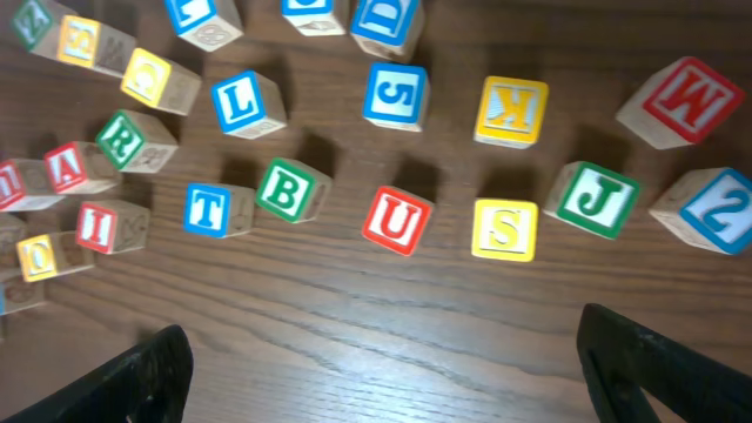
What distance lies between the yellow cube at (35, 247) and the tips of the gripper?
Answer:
293mm
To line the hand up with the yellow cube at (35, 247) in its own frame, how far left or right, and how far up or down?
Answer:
left 238mm, down 64mm
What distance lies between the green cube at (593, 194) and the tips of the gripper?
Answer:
145mm
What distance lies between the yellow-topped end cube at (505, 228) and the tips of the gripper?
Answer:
122mm
